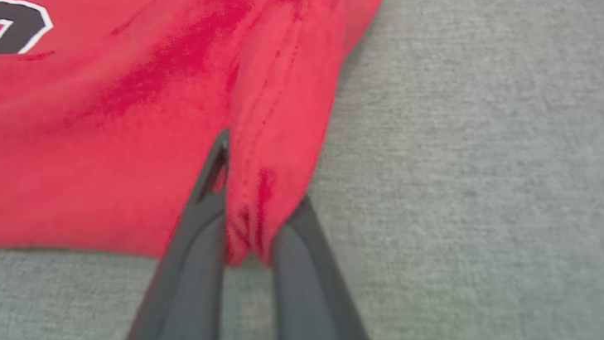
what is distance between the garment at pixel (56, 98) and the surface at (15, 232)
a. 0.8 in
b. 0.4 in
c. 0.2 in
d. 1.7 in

d

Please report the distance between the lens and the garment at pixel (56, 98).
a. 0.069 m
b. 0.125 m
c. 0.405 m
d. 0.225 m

b

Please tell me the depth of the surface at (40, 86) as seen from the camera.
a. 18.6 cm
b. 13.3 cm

b

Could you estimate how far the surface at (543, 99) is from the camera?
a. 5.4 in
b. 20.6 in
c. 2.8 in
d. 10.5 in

a

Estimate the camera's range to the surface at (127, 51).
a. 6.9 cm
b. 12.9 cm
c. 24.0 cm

b

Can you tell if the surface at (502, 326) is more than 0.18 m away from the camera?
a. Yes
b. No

b

